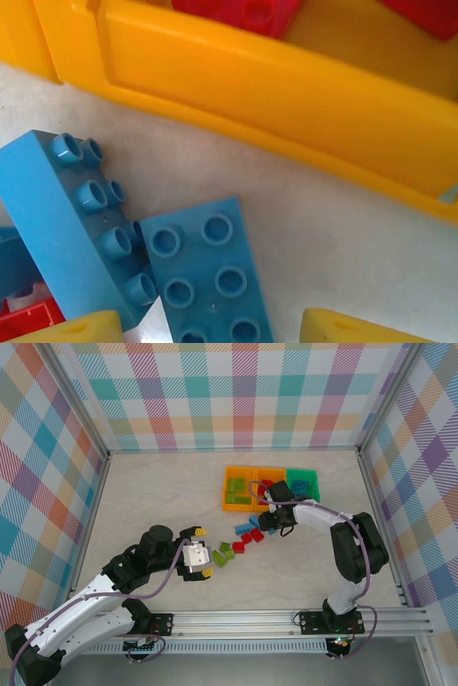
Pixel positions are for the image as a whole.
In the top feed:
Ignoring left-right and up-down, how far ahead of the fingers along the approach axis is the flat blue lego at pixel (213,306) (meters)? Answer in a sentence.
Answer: To be level with the flat blue lego at pixel (213,306), the gripper must still advance 0.010 m.
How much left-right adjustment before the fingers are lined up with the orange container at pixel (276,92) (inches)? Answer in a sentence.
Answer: The side offset from the fingertips to the orange container at pixel (276,92) works out to 0.6 in to the right.
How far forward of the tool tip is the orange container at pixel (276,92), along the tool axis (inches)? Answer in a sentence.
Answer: The forward offset of the orange container at pixel (276,92) from the gripper's fingertips along the approach axis is 0.3 in.
